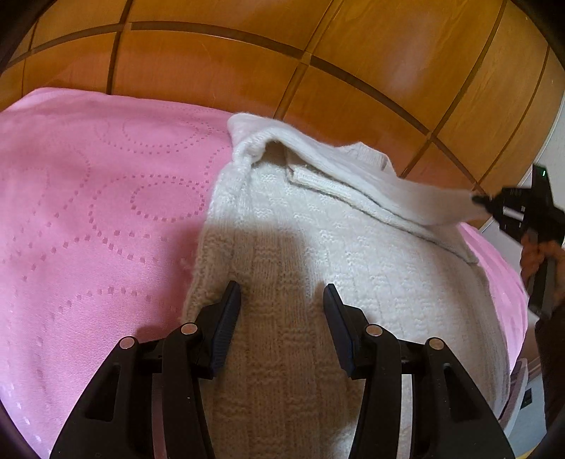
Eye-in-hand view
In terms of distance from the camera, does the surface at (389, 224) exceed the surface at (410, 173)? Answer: No.
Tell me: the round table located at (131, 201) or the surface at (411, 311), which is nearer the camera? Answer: Not in the image.
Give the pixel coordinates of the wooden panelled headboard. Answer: (247, 60)
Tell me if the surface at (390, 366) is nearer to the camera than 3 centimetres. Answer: No.
